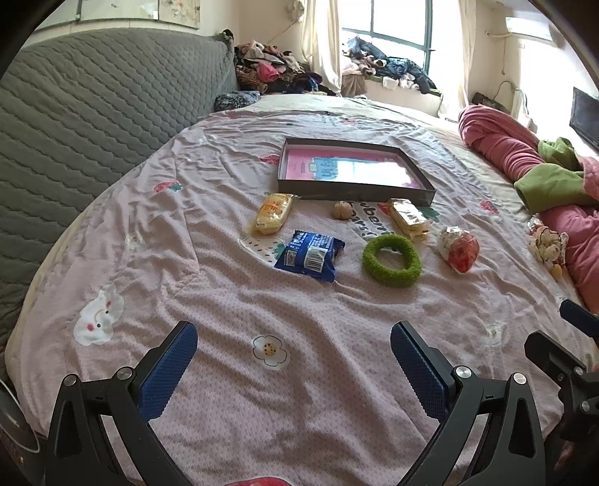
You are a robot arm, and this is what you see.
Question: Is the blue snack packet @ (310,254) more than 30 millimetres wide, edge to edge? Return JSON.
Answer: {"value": true}

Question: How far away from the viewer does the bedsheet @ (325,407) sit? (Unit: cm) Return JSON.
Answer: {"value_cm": 16.0}

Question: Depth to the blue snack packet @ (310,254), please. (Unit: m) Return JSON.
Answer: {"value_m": 0.266}

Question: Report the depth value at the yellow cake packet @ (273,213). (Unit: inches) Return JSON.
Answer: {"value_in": 12.4}

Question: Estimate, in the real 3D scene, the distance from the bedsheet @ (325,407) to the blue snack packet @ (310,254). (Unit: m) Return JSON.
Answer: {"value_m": 0.166}

